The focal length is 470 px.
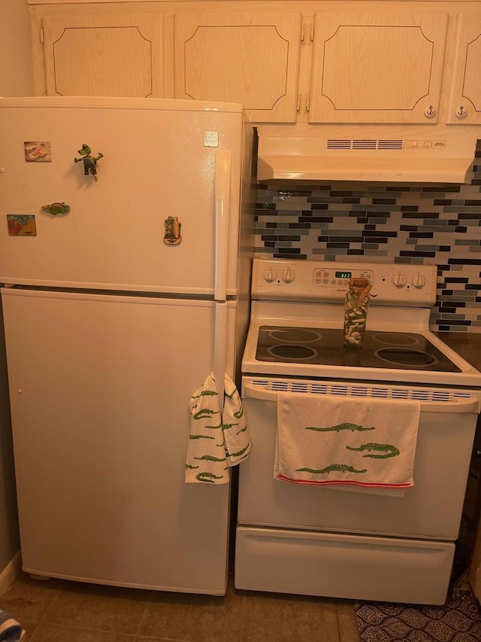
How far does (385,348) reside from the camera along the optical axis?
1722 millimetres

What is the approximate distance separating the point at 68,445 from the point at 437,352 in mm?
1307

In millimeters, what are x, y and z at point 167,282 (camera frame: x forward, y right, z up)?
(1370, -211, 112)

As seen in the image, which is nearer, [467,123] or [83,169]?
[83,169]

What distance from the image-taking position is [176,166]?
1308mm

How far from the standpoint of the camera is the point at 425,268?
1.95 m

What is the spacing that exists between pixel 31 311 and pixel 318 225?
1.19 meters

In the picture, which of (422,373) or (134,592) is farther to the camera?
(134,592)

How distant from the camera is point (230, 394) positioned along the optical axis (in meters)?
1.42

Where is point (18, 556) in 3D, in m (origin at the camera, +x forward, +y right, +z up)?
(1.79, -0.85, -0.90)

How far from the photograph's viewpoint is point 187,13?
160 cm

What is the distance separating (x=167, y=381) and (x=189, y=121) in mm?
750

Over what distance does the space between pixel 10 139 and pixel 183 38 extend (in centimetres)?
70

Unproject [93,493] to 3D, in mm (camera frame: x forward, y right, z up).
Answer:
(1554, -486, -569)

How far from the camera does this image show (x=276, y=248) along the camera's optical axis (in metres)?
2.05

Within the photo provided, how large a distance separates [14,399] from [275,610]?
3.78 ft

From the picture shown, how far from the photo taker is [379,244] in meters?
2.01

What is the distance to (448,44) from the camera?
1.54 m

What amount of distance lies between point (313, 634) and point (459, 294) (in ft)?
4.67

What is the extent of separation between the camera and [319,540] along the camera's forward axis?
1.60 metres
